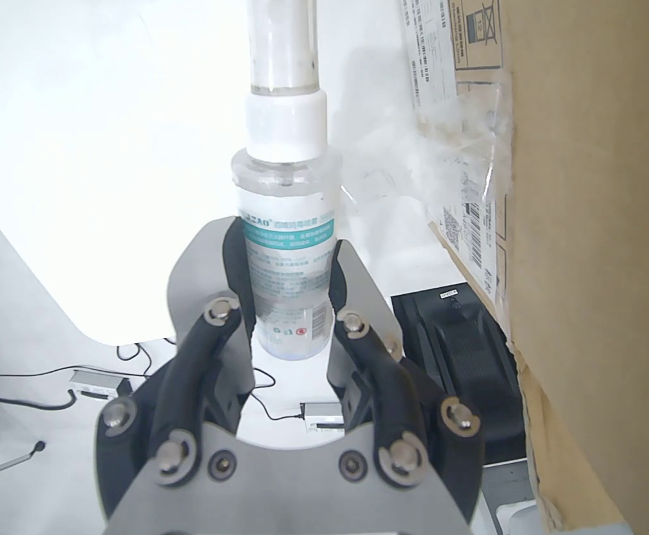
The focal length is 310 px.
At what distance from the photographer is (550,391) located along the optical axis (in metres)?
0.143

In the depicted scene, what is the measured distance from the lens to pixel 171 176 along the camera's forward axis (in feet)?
0.940

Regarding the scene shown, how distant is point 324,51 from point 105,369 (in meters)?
1.636

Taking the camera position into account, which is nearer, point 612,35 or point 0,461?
point 612,35

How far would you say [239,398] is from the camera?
0.323ft

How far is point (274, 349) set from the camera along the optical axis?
14.5 cm

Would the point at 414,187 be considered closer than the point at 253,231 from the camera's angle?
No

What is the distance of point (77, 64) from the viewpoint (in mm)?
228

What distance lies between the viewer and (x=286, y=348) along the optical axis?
14.3 cm

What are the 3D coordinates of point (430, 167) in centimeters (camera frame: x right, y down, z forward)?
(8.6, -8.2, 25.3)

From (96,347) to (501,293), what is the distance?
1577mm

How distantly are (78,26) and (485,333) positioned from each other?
3.028 ft

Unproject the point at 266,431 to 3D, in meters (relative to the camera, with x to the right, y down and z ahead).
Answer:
(-0.285, 0.809, 1.532)

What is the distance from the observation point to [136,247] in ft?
1.080

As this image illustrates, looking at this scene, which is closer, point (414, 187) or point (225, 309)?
point (225, 309)

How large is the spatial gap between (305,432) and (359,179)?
5.004 ft

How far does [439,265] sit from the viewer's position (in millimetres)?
344
